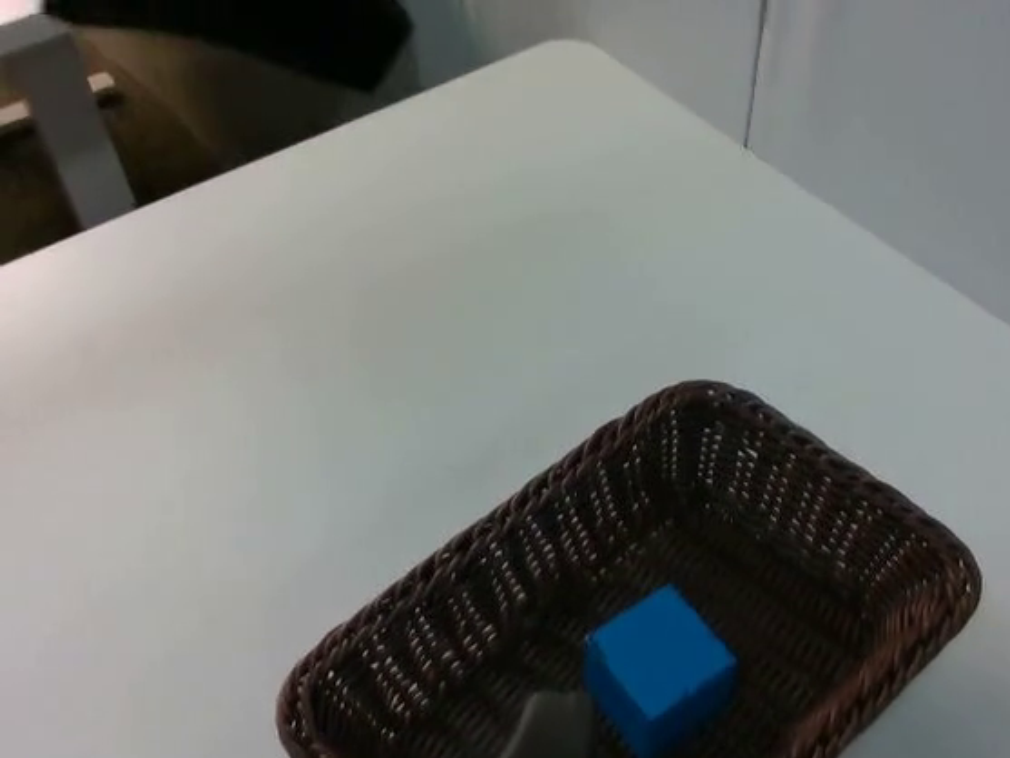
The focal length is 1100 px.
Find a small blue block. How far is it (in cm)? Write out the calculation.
Location: (659, 671)
Edges: (615, 616), (699, 726)
Size in pixels = sqrt((699 - 615)^2 + (726 - 616)^2) = 138 px
True size ≈ 6.5 cm
Distance = focal length * true size / size in pixels = 1100 * 6.5 / 138 = 51.8 cm
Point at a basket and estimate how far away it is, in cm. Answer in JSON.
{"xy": [827, 581], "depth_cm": 58.1}
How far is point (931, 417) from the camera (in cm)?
67.3
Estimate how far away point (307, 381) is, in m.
0.688
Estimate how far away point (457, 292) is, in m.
0.742
